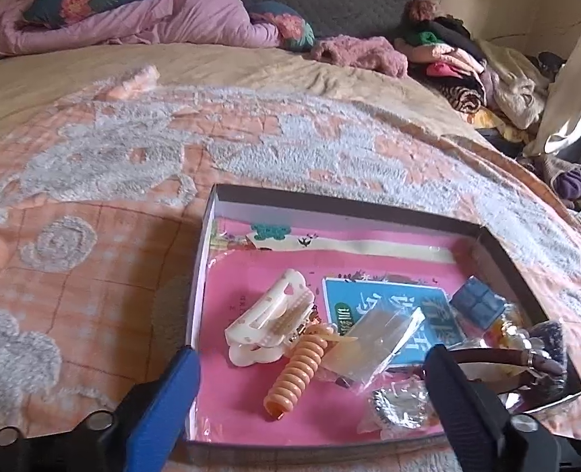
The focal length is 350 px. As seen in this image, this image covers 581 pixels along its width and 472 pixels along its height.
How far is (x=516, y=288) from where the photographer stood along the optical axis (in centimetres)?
30.3

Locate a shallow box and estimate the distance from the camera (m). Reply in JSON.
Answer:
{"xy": [196, 298], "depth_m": 0.220}

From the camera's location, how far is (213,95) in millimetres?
656

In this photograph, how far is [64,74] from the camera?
73.7 centimetres

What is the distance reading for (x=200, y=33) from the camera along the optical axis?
3.921ft

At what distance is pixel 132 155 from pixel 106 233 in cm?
15.7

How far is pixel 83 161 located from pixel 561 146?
1.920 m

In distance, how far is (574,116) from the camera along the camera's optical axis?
1.255 metres

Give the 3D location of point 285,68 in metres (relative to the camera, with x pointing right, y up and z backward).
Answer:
(-0.021, 0.534, -1.037)

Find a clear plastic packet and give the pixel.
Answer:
[377,341]

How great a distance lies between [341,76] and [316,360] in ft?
3.555

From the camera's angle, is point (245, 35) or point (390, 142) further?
point (245, 35)

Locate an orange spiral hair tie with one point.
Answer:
(297, 379)

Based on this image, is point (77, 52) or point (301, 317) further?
point (77, 52)

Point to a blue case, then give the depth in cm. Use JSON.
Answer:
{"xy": [477, 301], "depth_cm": 26.5}

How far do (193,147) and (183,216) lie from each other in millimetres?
156

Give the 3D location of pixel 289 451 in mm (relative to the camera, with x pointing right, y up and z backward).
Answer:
(-2, -102, -146)

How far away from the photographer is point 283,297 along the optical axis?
233 mm

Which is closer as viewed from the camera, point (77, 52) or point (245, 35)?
point (77, 52)

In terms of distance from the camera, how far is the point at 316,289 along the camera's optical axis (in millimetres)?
279

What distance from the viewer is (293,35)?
1.327 metres
